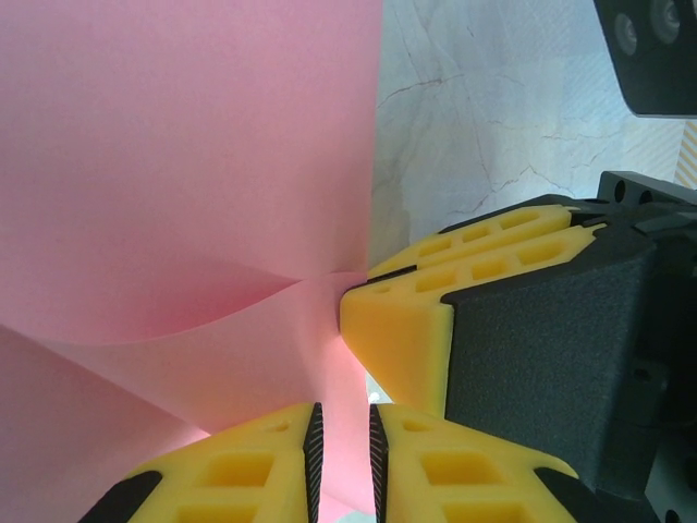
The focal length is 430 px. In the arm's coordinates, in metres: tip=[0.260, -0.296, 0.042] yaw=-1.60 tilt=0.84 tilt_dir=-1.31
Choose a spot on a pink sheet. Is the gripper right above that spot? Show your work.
Pink sheet: at (187, 138)
Going straight down, the gripper lands at: (275, 385)
Offset right in the image ≈ -0.019 m
Offset up in the image ≈ 0.059 m
Image right, in the arm's axes = (cos(yaw), sin(yaw)) = (cos(-1.60), sin(-1.60)) = (-0.029, -1.000)
Image up, in the arm's axes = (-sin(yaw), cos(yaw)) = (1.000, -0.029)
Move = offset right · image right + offset up · image up = -0.019 · (-0.029, -1.000) + 0.059 · (1.000, -0.029) = (0.060, 0.017) m
Target = tip + move = (0.260, -0.296) + (0.060, 0.017) = (0.320, -0.279) m
Distance to move = √(0.060² + 0.017²) = 0.062 m
Lined up (within 0.02 m)? 0.062 ≥ 0.02, so no
